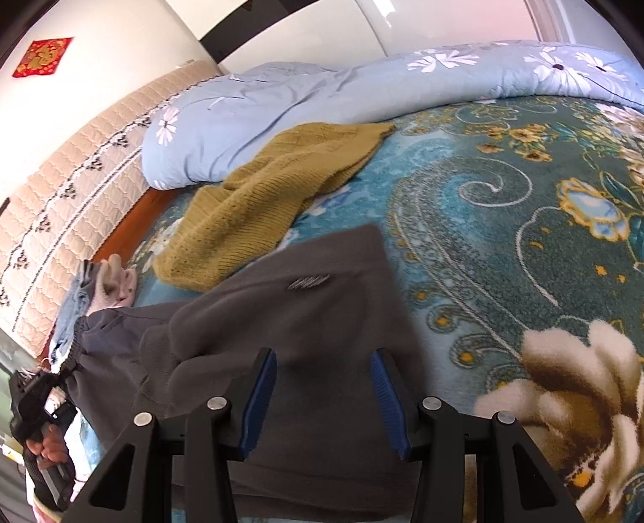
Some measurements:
Given the surface at (464, 267) and the surface at (444, 120), the farther one from the lens is the surface at (444, 120).
Given the surface at (350, 170) and the surface at (207, 178), the farther one from the lens is the surface at (207, 178).
Given the surface at (162, 186) and the surface at (346, 91), the farther one from the lens is the surface at (162, 186).
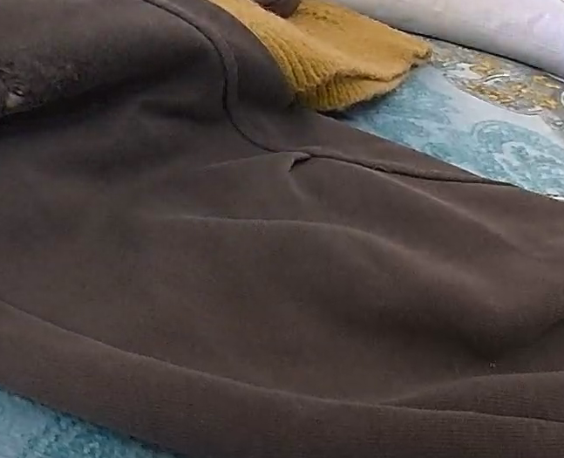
Given the surface at (133, 283) and the surface at (446, 75), the farther one from the lens is the surface at (446, 75).
Given the surface at (198, 408) and the surface at (224, 85), the farther one from the lens is the surface at (224, 85).
Given the surface at (3, 286) and the surface at (461, 237), the farther one from the lens is the surface at (461, 237).
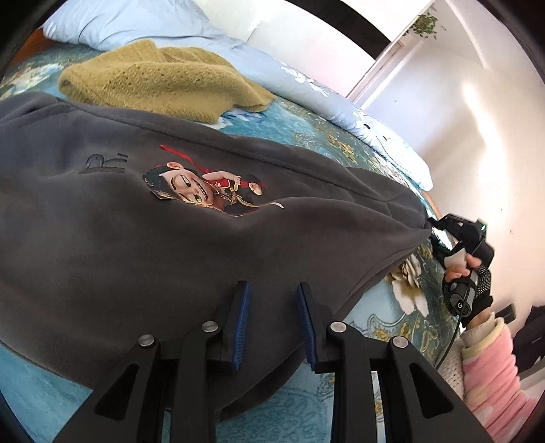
Given the surface at (206, 261) and the surface at (330, 174), the farther one from the lens is the surface at (330, 174).
Given the surface at (119, 330) and the surface at (154, 119), the farther one from the lens is the surface at (154, 119).
Given the surface at (349, 288) and the surface at (450, 260), the farther one from the lens is the surface at (450, 260).
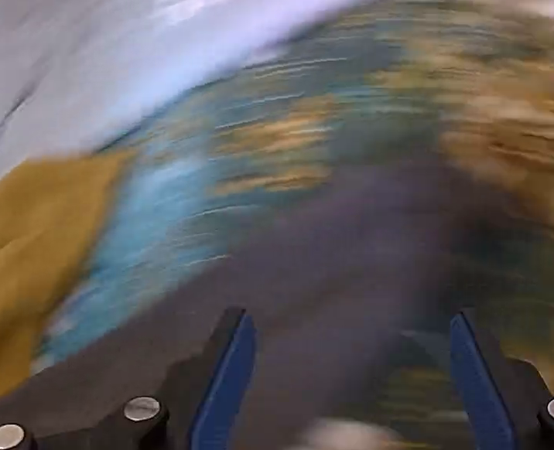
Given the surface at (273, 24) and the surface at (443, 249), the farther one from the lens is the surface at (273, 24).
Given the surface at (456, 188) and the surface at (73, 204), the farther one from the lens is the surface at (73, 204).
Given the surface at (507, 18) and the surface at (494, 326), the farther one from the lens is the surface at (507, 18).
